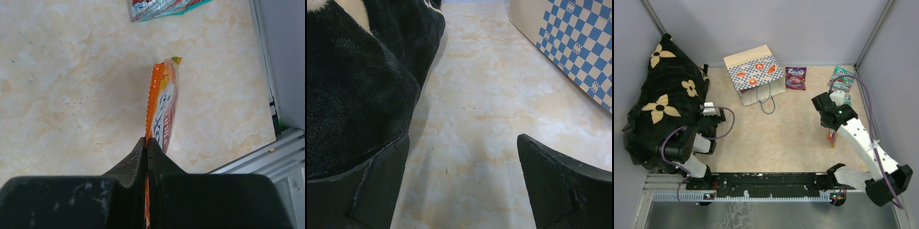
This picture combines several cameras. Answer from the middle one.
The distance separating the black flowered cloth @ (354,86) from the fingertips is 9.0 cm.
